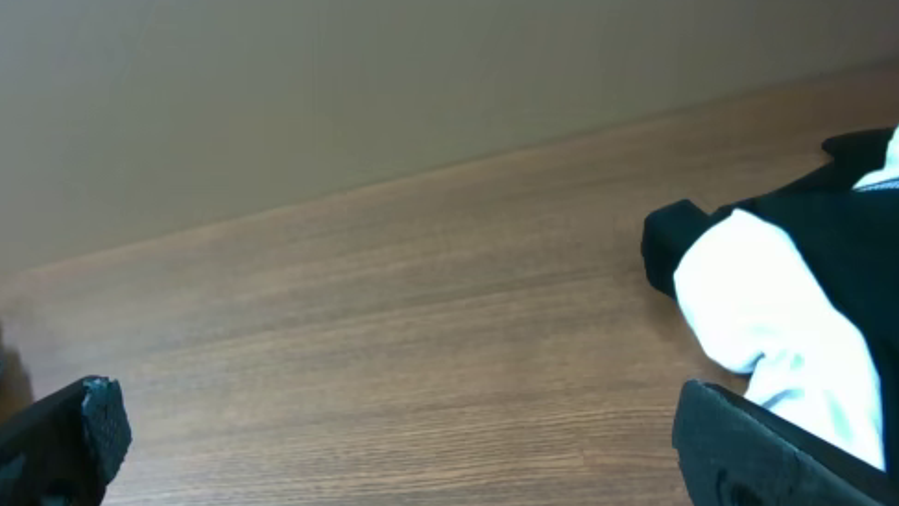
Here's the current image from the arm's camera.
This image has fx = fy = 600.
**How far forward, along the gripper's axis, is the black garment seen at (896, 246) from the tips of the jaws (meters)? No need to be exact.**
0.21

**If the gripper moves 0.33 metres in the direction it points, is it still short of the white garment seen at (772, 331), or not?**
nope

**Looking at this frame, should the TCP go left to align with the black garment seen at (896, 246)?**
nope

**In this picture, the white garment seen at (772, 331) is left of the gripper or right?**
right

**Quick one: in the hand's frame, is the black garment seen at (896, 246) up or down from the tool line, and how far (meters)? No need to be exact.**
down: 0.09

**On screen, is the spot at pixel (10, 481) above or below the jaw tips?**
below

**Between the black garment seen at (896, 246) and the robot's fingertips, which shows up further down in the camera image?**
the robot's fingertips

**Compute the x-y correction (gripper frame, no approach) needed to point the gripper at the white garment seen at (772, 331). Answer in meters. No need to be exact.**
right: 0.18, then down: 0.11

